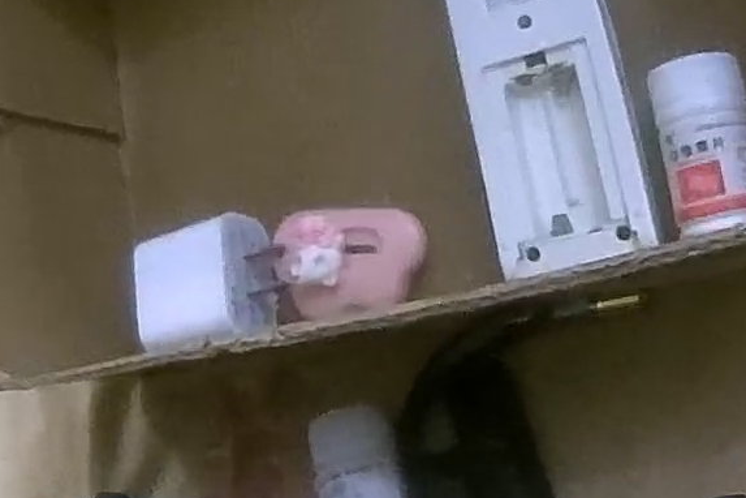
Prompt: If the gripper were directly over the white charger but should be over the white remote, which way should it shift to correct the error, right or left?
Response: Right.

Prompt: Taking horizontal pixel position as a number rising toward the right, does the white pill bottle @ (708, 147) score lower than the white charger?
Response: No.

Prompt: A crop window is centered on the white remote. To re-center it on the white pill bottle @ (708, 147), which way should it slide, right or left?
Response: Right.

